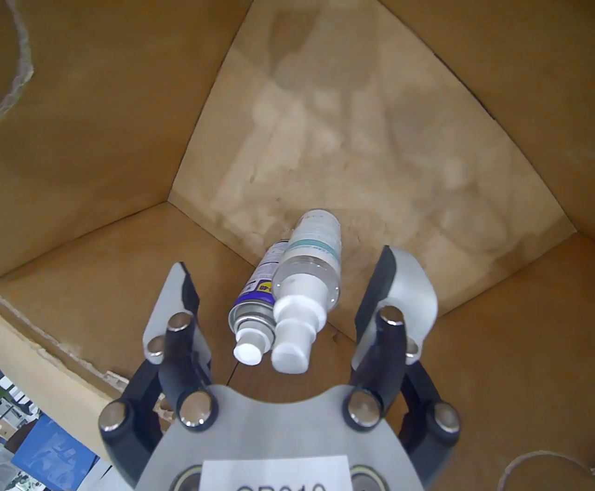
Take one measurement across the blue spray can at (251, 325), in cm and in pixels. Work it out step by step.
Physical size ~ 7.8 cm
Edges: (246, 364), (260, 262)
Size in pixels = sqrt((260 - 246)**2 + (364 - 262)**2) = 103 px
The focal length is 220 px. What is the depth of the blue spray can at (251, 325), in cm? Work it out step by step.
Distance = focal length * physical size / size in pixels = 220 * 7.8 / 103 = 16.7 cm
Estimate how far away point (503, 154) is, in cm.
15.3
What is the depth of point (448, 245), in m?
0.193
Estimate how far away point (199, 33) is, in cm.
12.5
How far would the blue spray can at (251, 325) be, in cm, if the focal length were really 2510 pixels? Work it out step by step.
Distance = focal length * physical size / size in pixels = 2510 * 7.8 / 103 = 190.1 cm
